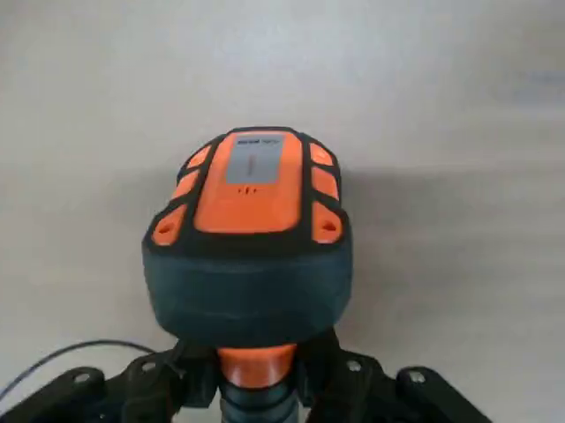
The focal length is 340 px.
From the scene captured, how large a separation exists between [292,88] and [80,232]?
0.479 feet

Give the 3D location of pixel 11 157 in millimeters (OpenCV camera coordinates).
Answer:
(-151, -32, 187)

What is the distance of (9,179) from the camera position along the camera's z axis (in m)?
0.191

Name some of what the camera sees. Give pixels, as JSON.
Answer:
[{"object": "sharp barcode scanner", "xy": [252, 242]}]

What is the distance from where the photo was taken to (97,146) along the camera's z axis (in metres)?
0.183

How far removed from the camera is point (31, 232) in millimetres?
199

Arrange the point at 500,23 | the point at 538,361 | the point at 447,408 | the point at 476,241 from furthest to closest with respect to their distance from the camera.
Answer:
the point at 538,361 → the point at 476,241 → the point at 500,23 → the point at 447,408

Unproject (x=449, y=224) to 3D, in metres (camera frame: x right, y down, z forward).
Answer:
(0.091, 0.005, 0.188)

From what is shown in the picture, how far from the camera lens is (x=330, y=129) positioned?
17.6 centimetres

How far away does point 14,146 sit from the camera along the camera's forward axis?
185 millimetres

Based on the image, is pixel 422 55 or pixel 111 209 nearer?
pixel 422 55

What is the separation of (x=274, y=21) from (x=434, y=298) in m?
0.175

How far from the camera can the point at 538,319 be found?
0.663ft

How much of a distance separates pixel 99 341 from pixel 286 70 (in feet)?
0.666

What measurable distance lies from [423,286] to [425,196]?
5.4 centimetres

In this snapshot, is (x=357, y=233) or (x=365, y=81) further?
(x=357, y=233)

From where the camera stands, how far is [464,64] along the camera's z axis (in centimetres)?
16.4

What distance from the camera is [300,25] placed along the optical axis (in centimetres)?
16.3
